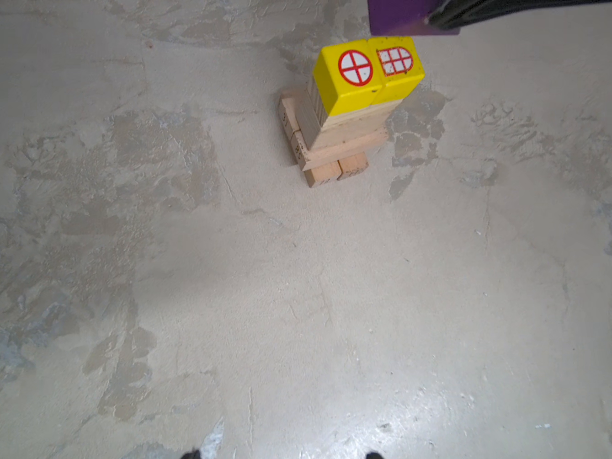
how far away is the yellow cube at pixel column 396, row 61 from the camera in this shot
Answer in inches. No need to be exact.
The yellow cube at pixel column 396, row 61 sits about 7 inches away.

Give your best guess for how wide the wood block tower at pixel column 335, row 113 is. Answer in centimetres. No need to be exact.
Probably around 10 centimetres.

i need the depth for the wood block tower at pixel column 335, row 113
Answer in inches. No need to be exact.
7 inches from the camera.

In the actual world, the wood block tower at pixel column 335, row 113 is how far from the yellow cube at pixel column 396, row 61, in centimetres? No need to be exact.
The distance is about 4 centimetres.

